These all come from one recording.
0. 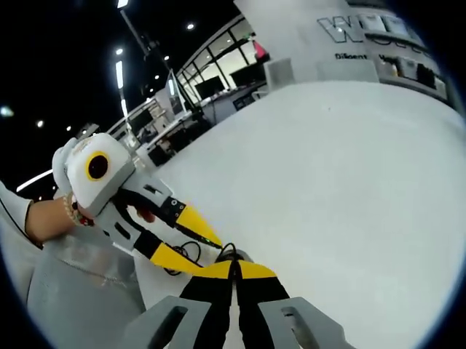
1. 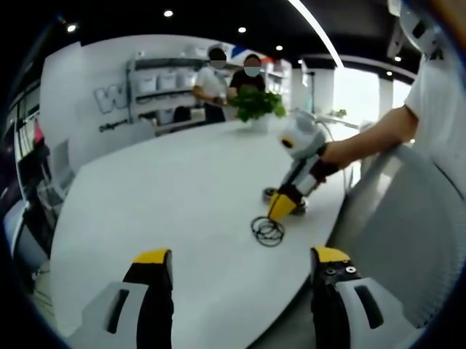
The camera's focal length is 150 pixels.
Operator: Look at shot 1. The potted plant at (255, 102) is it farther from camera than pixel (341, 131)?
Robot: No.
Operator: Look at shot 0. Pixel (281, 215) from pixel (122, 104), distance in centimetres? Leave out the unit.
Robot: 542.8
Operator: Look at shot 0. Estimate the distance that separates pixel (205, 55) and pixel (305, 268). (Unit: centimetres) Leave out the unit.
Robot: 467.1
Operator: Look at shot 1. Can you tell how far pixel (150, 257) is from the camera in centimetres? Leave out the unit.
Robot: 8.4
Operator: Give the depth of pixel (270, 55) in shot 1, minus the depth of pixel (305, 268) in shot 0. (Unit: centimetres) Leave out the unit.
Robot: 316.5
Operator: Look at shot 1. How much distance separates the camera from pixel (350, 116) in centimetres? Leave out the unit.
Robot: 352.6
